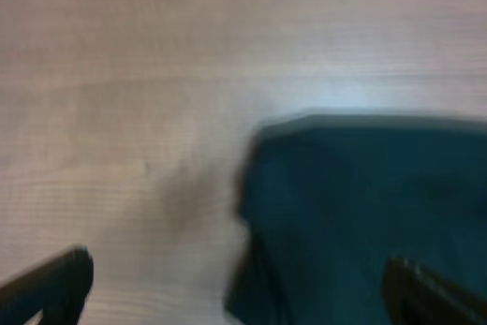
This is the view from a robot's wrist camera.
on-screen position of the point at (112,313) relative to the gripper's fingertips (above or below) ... Below
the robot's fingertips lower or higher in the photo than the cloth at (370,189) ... Lower
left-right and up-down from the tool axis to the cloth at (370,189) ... Right by 4.8 inches, down by 3.0 inches
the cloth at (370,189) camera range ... 11.0 inches
